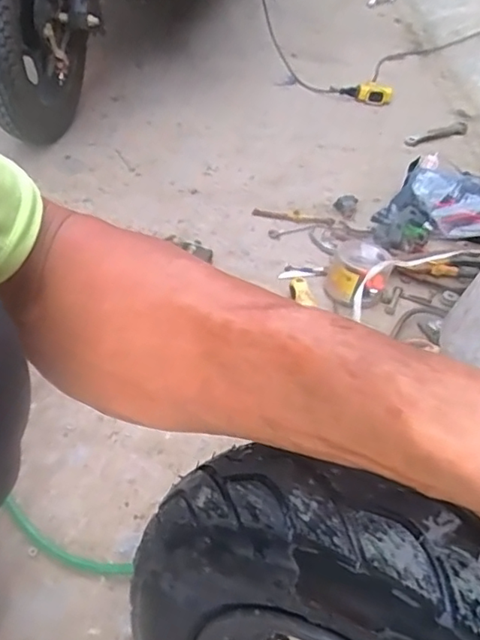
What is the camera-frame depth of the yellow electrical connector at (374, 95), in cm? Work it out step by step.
Edges: (357, 89), (392, 98)
Real span across the line of sight ~ 9.3 cm
Span in the image = sqrt((392 - 357)**2 + (98 - 89)**2) = 36 px
Focal length ~ 580 px
Distance = focal length * real span / span in the image = 580 * 9.3 / 36 = 149.8 cm
